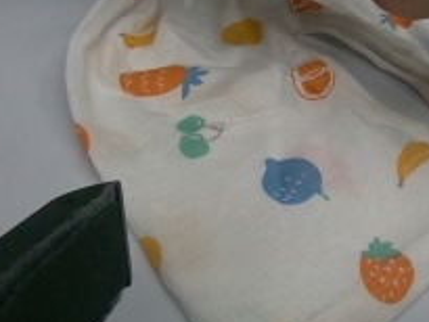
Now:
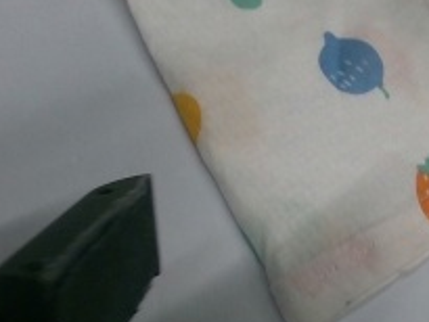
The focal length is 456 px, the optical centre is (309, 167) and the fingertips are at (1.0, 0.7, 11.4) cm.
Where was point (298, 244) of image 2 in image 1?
out of view
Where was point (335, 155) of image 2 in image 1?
[282, 259]
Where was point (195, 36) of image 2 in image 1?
[155, 189]
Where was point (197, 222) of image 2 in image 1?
out of view
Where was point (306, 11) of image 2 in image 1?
[248, 146]
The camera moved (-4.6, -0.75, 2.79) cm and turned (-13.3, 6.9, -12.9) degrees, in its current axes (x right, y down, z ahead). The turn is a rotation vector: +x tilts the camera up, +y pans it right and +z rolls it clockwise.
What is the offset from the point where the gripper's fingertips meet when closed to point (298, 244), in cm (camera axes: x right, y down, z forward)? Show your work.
Same point in image 1: out of view, so can't triangulate
Depth ≈ 13.5 cm
Right of the camera = (x − centre x) × depth / focal length = (298 − 309) × 13.5 / 456 = -0.3 cm
Down from the camera = (y − centre y) × depth / focal length = (244 − 167) × 13.5 / 456 = 2.3 cm
Offset = (right, down, depth) − fingertips = (-0.3, 2.3, 13.5) − (1.0, 0.7, 11.4) = (-1.3, 1.6, 2.1) cm
Is that point where the fingertips would close? no
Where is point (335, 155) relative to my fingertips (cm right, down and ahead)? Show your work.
Same point in image 1: (282, 259)
Lens distortion: small
Corrected for the turn = (282, 259) rotated by (13.3, -6.9, 12.9) degrees = (219, 139)
Shift in x = 219 − 335 = -116 px
Pixels from centre = 219 − 309 = -90 px
Depth = (focal length × move right − pixels from centre × move ahead) / shift = (456 × (-4.6) − (-90) × 2.79) / (-116) = (-2097.6 − (-251.1)) / (-116) = -1846.5 / (-116) = 15.9 cm
Right of the camera = (x − centre x) × depth / focal length = (335 − 309) × 15.9 / 456 = 0.9 cm
Down from the camera = (y − centre y) × depth / focal length = (155 − 167) × 15.9 / 456 = -0.4 cm
Offset = (right, down, depth) − fingertips = (0.9, -0.4, 15.9) − (1.0, 0.7, 11.4) = (-0.1, -1.1, 4.5) cm
Is that point where the fingertips would close? no
